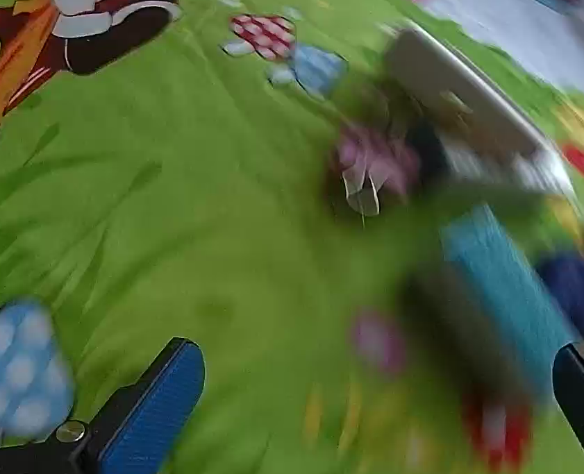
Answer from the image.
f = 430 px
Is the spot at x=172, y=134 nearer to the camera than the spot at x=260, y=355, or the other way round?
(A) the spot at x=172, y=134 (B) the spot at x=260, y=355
B

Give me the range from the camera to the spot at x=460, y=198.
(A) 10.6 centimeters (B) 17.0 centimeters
B

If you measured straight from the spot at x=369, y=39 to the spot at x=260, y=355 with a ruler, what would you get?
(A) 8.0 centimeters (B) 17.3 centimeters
B

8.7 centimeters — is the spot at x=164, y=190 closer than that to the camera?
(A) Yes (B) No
B

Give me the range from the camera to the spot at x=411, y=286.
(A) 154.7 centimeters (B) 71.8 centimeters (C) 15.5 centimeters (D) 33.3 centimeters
C

